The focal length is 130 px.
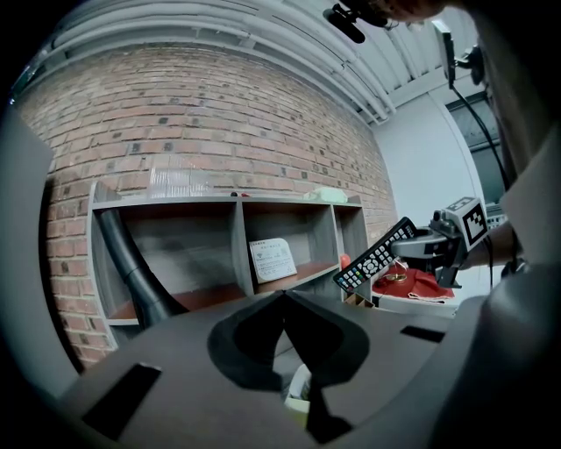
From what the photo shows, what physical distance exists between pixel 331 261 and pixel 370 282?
30.9cm

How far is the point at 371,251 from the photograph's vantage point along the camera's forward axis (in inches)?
8.24

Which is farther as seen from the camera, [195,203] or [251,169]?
[251,169]

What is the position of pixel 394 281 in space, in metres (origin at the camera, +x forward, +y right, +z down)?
(0.714, 0.792, 0.390)

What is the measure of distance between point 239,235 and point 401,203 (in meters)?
2.066

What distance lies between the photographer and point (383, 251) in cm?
20.0

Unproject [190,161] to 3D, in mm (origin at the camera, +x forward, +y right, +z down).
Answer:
(345, -282, -200)

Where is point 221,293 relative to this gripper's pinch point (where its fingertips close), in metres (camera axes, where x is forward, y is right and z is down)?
(0.173, -0.151, 0.111)

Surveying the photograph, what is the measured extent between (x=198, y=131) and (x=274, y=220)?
0.425 m

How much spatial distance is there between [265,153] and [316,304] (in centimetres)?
54.1

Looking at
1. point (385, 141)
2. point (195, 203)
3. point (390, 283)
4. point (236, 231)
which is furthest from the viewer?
point (385, 141)

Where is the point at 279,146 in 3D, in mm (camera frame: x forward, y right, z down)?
(532, -6, -351)

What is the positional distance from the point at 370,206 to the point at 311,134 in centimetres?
70.7

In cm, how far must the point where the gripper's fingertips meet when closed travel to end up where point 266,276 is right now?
24.5

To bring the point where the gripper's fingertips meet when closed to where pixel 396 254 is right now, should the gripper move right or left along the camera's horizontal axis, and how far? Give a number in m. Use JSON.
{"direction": "right", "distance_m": 0.193}

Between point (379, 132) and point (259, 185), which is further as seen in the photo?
point (379, 132)

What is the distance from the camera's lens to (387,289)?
0.651 meters

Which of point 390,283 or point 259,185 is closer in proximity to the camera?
point 259,185

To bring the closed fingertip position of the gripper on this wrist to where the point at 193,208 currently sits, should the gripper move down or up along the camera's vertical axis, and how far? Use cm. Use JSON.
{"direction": "up", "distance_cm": 9.0}

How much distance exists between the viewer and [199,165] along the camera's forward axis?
359 mm

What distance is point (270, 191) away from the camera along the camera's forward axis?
48.1 cm

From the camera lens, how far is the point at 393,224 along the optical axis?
1.268 m

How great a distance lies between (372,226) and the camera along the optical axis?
90.6cm

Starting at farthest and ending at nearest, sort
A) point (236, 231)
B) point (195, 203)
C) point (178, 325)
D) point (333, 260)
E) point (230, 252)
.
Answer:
point (333, 260) → point (230, 252) → point (236, 231) → point (195, 203) → point (178, 325)

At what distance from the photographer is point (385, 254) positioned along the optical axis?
0.200m

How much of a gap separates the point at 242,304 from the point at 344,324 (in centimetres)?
5.9

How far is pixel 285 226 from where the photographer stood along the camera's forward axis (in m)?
0.482
